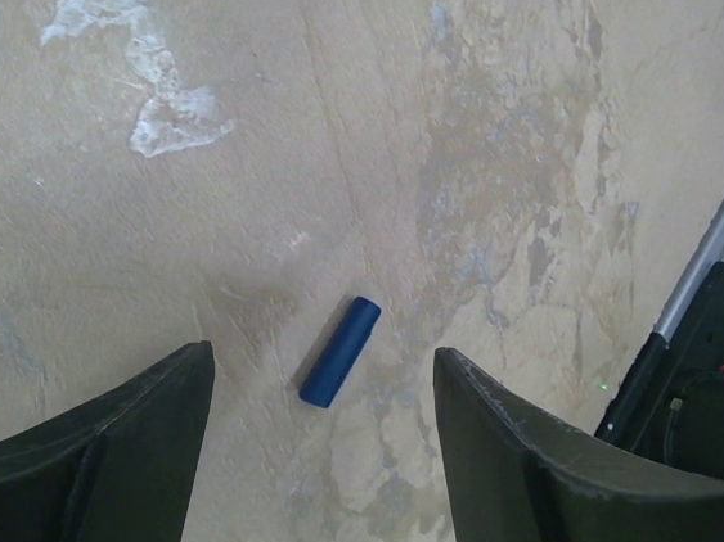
Tell me the distance from the viewpoint to the spot at pixel column 387, row 310. In mm, please. Tell me briefly.
=> That's 215 mm.
Tell me the distance from the viewpoint to the spot at pixel column 473, row 425. In mm, please. Tell me briefly.
=> That's 103 mm.
Tell me the distance from the viewpoint to the spot at pixel column 371, row 371. In mm, please. Tell me briefly.
=> That's 212 mm.
